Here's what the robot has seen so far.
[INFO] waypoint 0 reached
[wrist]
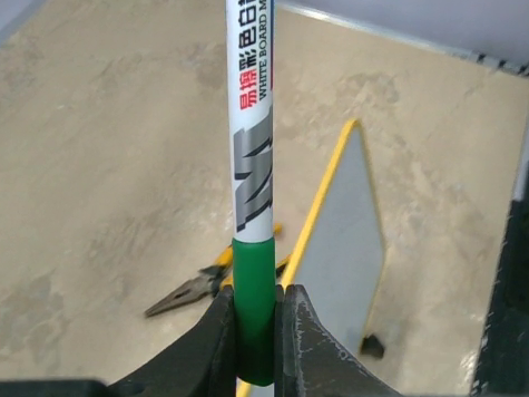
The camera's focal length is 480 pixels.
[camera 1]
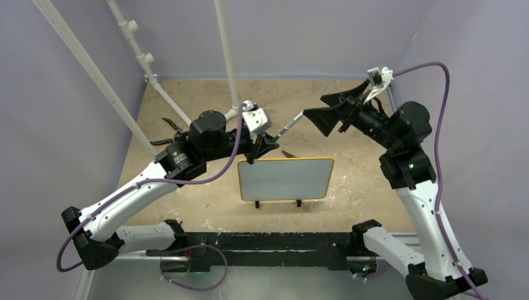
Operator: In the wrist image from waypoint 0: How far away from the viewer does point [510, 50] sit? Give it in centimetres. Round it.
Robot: ~67 centimetres.
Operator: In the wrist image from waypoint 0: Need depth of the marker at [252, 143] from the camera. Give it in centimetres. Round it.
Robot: ~11 centimetres.
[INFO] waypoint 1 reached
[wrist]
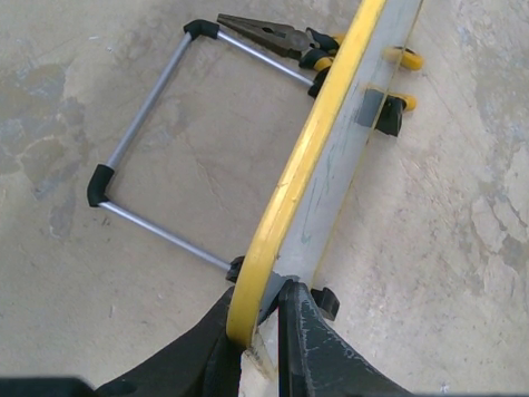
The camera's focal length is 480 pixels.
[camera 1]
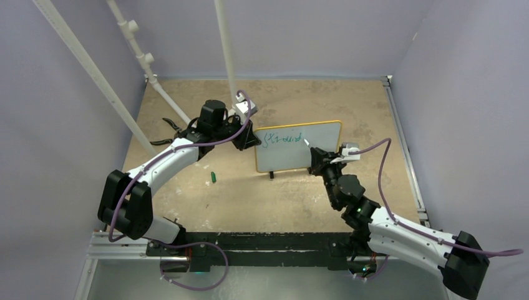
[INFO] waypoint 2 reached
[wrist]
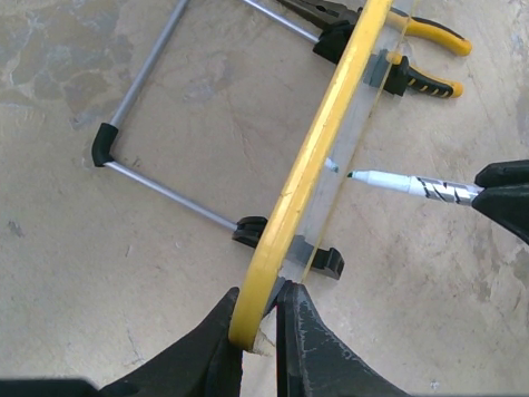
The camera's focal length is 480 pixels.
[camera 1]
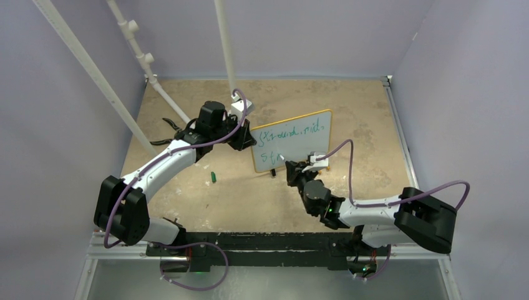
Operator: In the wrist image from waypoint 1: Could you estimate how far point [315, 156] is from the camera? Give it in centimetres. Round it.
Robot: ~10 centimetres.
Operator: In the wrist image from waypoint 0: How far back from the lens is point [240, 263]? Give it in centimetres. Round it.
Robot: ~12 centimetres.
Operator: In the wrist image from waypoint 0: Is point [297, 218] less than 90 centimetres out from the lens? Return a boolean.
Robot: True
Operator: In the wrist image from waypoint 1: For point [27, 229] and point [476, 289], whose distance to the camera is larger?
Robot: Point [476, 289].
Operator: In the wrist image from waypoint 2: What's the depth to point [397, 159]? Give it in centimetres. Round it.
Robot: ~35 centimetres.
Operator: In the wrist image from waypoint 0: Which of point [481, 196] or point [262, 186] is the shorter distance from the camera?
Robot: Point [262, 186].
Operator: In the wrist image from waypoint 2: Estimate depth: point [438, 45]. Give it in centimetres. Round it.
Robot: ~38 centimetres.
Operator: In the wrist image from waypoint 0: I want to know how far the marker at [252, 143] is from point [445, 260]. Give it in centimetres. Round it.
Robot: ~44 centimetres.
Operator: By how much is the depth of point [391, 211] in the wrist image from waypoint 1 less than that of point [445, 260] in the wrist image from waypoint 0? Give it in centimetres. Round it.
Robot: 15 centimetres.
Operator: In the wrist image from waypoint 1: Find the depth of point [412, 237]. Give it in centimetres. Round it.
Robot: ~35 centimetres.
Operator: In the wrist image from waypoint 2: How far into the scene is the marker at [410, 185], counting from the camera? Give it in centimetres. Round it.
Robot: ~24 centimetres.
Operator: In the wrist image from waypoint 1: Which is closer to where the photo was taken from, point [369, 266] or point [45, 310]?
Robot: Point [45, 310].
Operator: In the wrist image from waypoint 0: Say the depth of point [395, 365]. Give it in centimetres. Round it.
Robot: ~44 centimetres.
